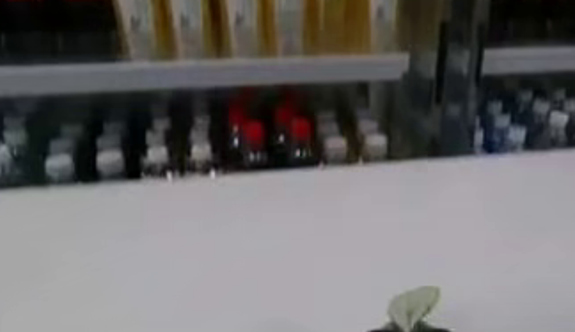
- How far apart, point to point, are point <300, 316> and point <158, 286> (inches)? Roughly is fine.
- 3 inches
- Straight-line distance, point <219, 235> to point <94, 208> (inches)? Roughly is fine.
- 3 inches
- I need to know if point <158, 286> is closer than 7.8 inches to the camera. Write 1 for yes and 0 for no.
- 0
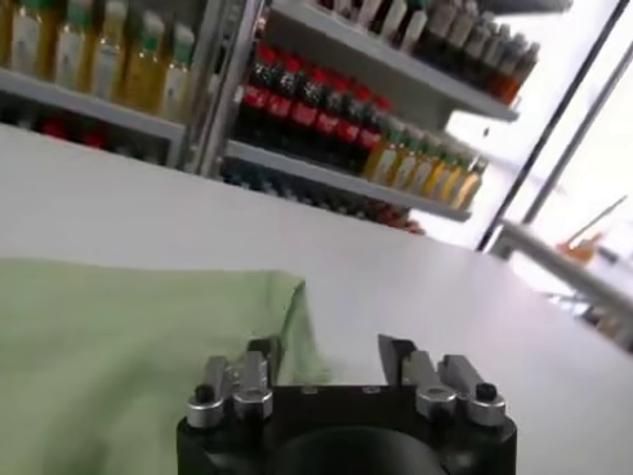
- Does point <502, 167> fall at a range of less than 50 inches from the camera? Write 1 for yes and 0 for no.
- 0
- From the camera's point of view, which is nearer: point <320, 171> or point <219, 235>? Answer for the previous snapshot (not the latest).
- Point <219, 235>
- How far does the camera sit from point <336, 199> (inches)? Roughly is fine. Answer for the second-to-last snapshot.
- 15 inches
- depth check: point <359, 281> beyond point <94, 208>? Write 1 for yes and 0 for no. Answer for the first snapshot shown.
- 0
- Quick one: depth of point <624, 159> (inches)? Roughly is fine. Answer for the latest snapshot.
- 100 inches
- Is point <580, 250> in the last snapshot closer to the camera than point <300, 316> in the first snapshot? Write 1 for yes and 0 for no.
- 0
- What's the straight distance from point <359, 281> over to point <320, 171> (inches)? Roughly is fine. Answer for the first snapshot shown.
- 5 inches
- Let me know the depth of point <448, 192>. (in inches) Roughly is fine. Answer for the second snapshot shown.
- 56 inches
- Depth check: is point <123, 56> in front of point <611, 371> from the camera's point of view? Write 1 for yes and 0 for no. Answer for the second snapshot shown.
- 0
